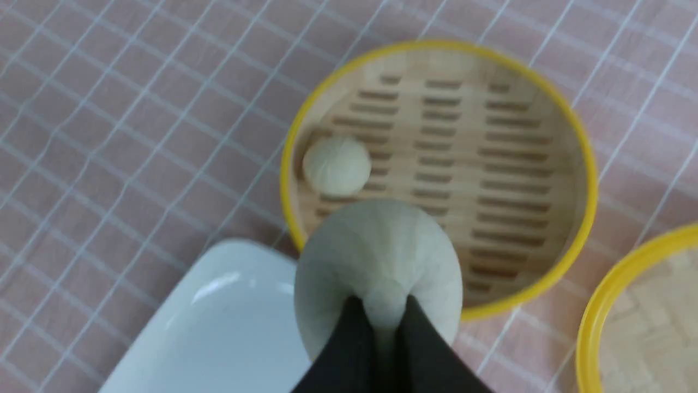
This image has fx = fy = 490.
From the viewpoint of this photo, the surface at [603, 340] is 360 millimeters away.
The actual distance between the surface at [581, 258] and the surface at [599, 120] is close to 115 millimeters.
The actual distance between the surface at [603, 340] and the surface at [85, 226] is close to 441 millimeters.
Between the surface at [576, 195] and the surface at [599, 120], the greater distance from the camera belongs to the surface at [599, 120].
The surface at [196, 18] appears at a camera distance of 487 millimeters.
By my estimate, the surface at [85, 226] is 450 millimeters from the camera.
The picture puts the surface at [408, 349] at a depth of 90 millimeters.
